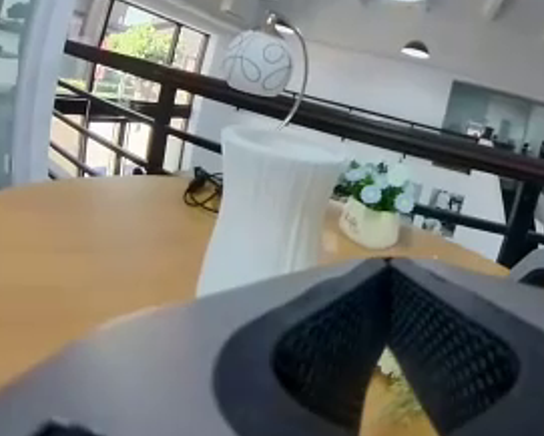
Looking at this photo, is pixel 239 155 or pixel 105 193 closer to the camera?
pixel 239 155

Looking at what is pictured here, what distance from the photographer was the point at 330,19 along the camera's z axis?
5003 millimetres

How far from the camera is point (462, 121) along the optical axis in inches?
186.61

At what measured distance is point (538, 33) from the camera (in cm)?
319.8

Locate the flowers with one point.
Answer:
[396,378]

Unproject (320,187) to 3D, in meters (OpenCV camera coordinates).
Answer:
(0.027, -0.017, 0.175)

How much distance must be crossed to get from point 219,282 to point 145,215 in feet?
1.231

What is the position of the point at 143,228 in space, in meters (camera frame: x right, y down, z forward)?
(-0.198, 0.021, 0.500)

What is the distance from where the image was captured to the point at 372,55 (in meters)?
4.908

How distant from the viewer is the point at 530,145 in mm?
4238

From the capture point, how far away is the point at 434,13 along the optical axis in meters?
4.030

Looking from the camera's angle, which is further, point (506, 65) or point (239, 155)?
point (506, 65)

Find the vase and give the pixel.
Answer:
(272,205)

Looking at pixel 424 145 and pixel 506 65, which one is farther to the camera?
pixel 506 65

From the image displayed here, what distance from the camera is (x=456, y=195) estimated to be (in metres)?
5.090

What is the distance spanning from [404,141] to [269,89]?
44.0 cm

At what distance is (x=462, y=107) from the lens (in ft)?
15.170

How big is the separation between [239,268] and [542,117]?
6397 millimetres

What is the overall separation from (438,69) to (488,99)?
1.173 metres
